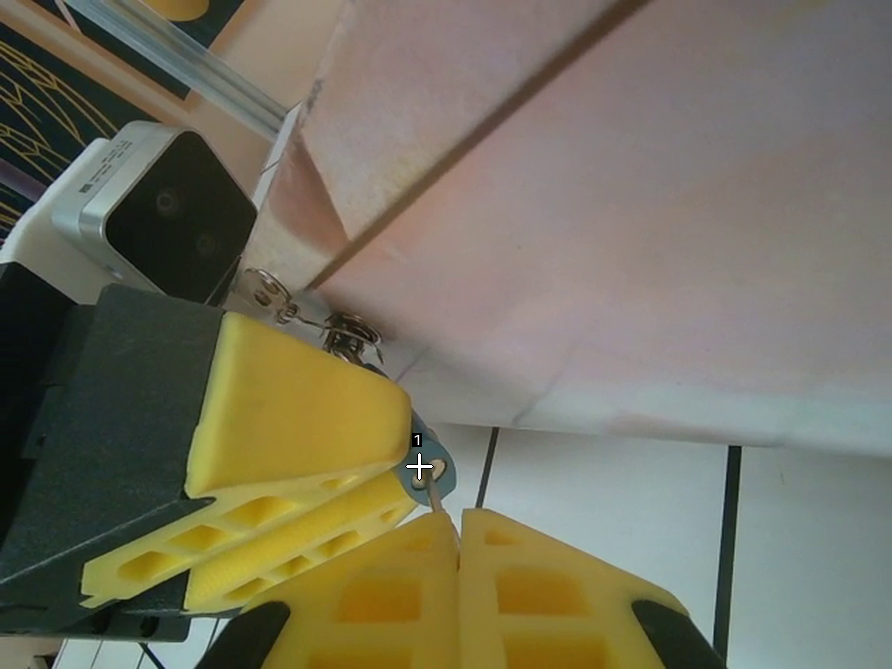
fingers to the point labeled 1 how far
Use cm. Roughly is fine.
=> 2 centimetres
